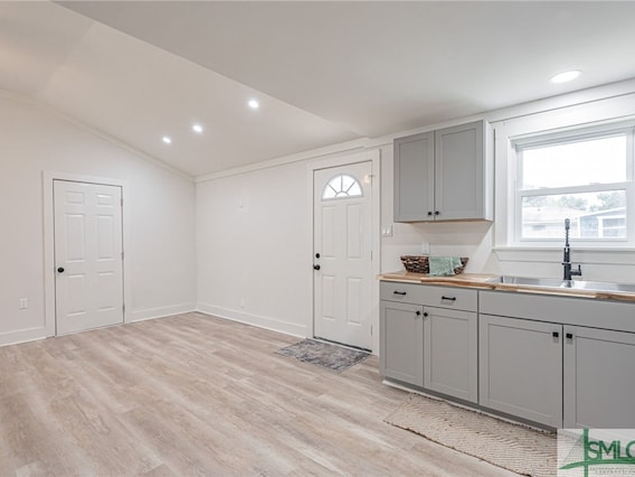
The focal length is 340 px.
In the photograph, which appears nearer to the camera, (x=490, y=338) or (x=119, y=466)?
(x=119, y=466)

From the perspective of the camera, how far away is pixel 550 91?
248 centimetres

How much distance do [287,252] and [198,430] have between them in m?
2.56

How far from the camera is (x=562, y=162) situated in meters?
2.66

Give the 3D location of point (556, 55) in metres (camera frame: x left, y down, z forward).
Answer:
(-1.40, -1.07, 1.99)

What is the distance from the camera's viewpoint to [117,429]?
229cm

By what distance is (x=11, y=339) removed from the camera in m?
4.10

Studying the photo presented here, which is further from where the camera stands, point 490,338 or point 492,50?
point 490,338

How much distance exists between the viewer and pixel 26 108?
14.0 feet

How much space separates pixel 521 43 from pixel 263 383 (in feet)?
10.1

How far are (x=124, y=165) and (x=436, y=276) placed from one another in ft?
15.8

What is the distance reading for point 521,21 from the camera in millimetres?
1692

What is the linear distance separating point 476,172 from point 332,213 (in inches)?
69.7

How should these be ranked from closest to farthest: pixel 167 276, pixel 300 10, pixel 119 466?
1. pixel 300 10
2. pixel 119 466
3. pixel 167 276

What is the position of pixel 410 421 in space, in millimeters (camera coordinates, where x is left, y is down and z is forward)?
(-650, 1276, 2357)

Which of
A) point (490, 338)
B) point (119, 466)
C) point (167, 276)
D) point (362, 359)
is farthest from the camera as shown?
point (167, 276)

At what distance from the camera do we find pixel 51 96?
424cm

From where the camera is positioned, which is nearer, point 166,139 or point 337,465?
point 337,465

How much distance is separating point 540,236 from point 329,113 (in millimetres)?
2002

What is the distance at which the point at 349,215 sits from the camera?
393 cm

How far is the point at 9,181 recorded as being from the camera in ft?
13.6

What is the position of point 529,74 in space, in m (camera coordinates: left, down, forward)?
(-1.39, -1.08, 2.23)

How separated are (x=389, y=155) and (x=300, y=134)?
1.09m
